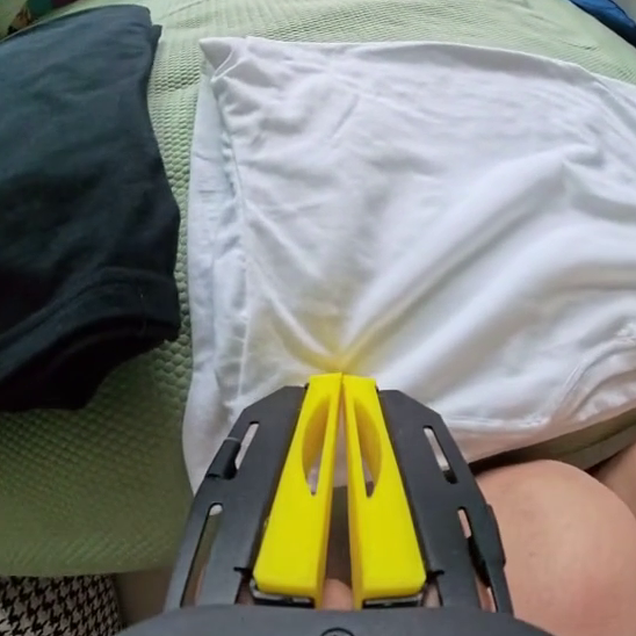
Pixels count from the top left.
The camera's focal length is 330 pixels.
point (498,407) observed depth - 146 mm
farther object (point (424,565) | point (89,620)) - Point (89,620)
range to point (268,304) - 155 mm
